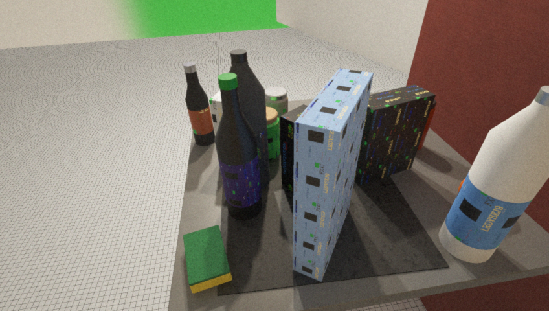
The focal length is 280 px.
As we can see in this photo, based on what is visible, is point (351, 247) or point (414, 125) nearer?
point (351, 247)

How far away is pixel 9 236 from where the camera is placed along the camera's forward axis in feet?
4.91

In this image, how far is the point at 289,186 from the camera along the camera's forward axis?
0.66 meters

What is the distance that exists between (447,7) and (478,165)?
63.7 centimetres

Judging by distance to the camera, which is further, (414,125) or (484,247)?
(414,125)

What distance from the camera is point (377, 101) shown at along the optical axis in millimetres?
581

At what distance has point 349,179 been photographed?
499mm

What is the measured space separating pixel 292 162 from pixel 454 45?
63.1cm

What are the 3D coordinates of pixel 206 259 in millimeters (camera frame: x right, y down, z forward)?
(-118, 181, 497)

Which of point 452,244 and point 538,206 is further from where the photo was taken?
point 538,206

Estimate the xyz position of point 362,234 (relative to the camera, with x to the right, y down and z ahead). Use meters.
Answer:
(0.175, 0.157, 0.563)

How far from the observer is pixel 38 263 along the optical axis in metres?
1.37

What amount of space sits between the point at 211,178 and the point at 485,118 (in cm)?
73.7

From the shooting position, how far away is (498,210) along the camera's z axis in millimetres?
432

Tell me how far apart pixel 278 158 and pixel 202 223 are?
269mm

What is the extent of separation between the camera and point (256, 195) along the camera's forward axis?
1.895 feet

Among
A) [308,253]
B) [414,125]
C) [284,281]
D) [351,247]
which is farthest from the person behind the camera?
[414,125]

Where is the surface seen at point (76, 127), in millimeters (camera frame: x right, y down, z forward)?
(-1654, -229, 2375)

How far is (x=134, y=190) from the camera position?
5.743 ft

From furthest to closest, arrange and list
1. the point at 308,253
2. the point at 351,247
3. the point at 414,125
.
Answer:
1. the point at 414,125
2. the point at 351,247
3. the point at 308,253

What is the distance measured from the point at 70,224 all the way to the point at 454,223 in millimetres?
1787

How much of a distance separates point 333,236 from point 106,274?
1.27 m

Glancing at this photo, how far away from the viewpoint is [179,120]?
241.3 centimetres
